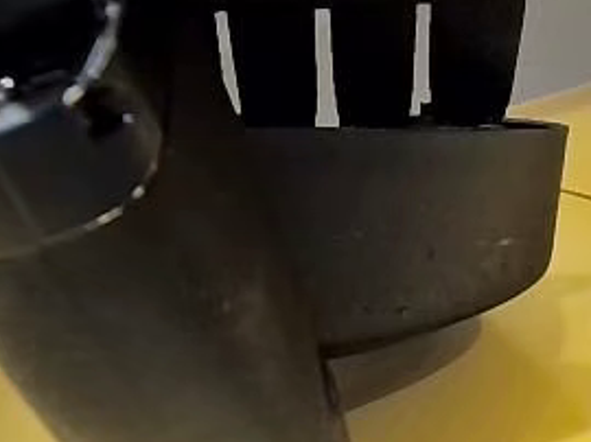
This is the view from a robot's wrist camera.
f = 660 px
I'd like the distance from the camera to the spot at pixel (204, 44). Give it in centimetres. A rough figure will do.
6cm
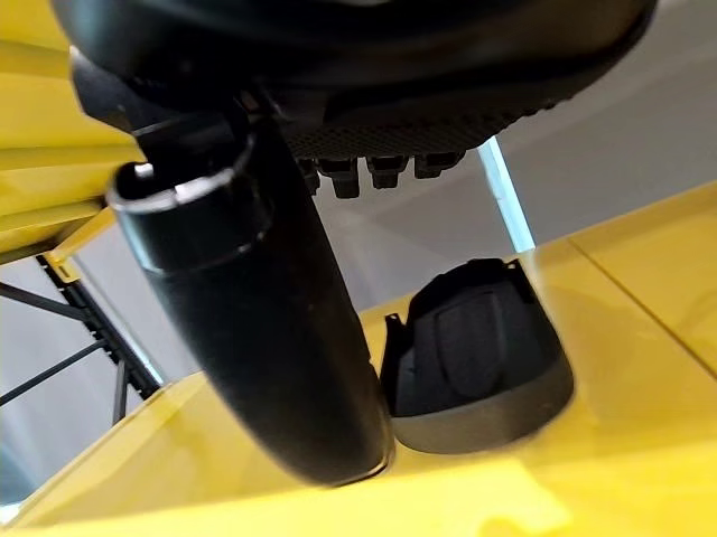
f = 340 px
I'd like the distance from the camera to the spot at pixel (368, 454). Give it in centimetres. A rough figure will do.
10cm
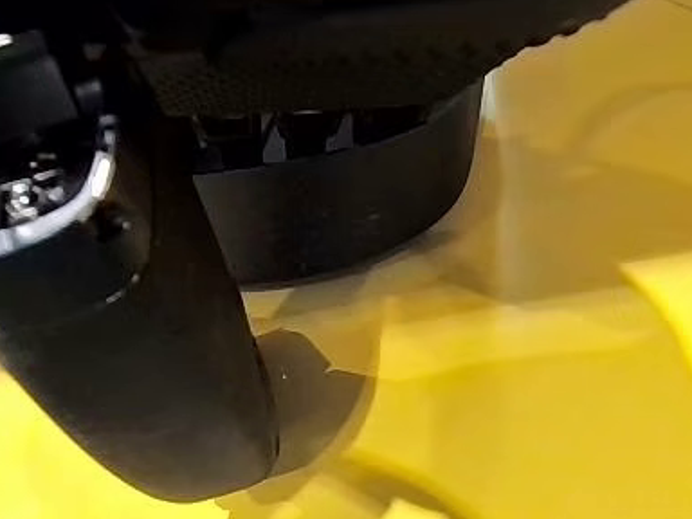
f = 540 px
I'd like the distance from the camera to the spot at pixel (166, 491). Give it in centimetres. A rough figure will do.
7cm
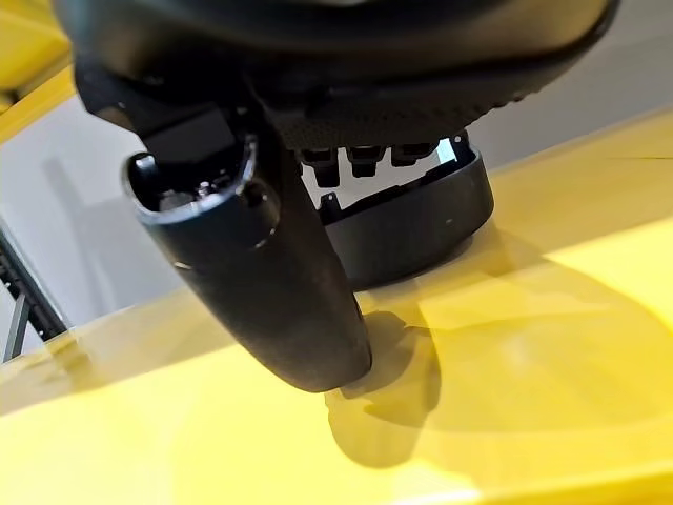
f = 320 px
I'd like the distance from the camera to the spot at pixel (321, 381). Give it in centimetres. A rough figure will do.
8cm
